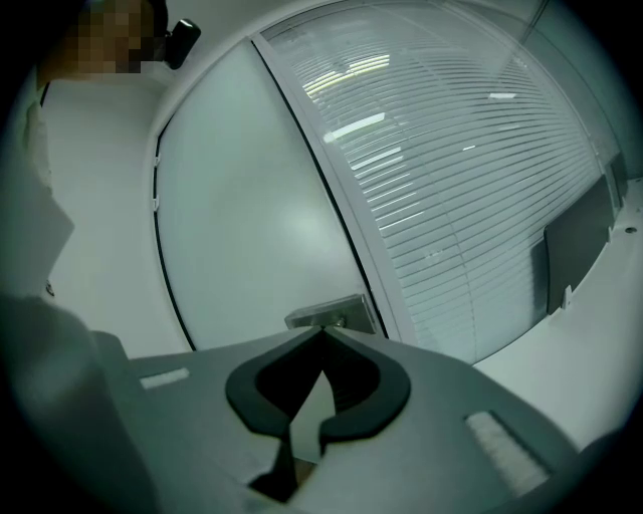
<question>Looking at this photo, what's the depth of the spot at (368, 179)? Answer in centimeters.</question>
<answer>roughly 28.7 cm</answer>
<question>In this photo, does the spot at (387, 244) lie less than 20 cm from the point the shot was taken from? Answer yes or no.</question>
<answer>no</answer>
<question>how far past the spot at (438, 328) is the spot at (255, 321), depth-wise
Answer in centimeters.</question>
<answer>roughly 13.6 cm</answer>
